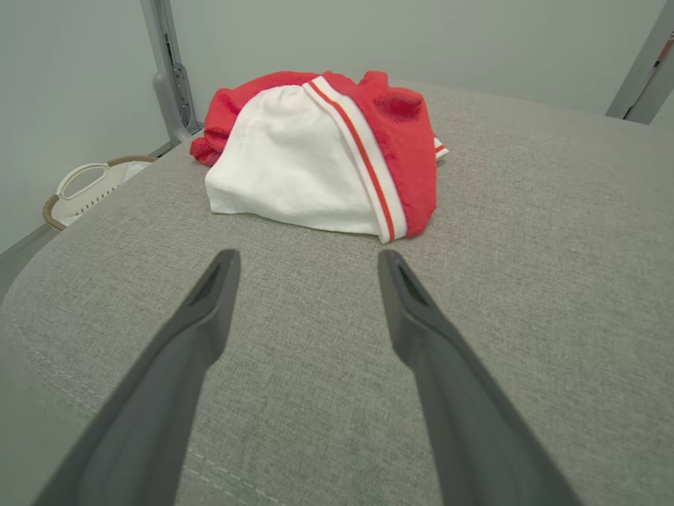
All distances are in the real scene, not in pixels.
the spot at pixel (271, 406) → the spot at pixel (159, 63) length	86.8 cm
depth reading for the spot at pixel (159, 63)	74.1 cm
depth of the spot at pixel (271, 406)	16.1 cm
